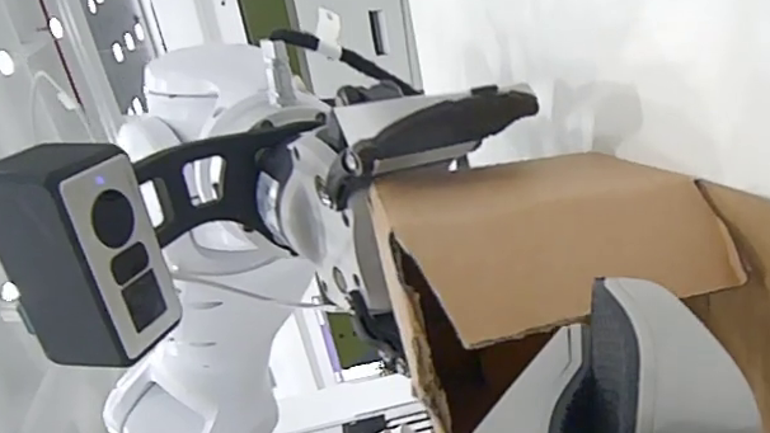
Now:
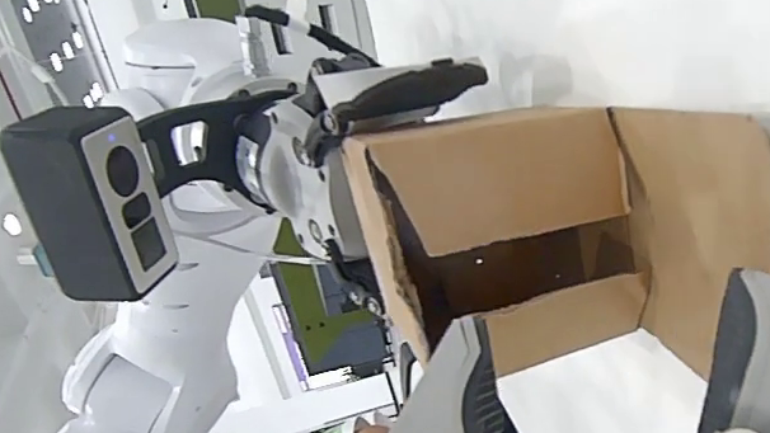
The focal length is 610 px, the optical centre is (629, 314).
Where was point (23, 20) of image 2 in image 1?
[88, 11]
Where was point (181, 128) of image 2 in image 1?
[196, 164]
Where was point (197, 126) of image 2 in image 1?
[215, 160]
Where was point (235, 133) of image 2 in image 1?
[256, 169]
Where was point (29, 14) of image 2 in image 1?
[94, 5]
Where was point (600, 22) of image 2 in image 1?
[679, 69]
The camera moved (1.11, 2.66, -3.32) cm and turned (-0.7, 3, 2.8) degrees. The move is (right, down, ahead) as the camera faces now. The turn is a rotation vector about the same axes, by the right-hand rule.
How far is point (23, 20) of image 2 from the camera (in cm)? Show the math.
Same point in image 1: (88, 11)
Lens distortion: too large to triangulate
Depth ≈ 437.9 cm
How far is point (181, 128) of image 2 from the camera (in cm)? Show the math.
Same point in image 1: (196, 164)
Lens distortion: too large to triangulate
Depth ≈ 26.7 cm
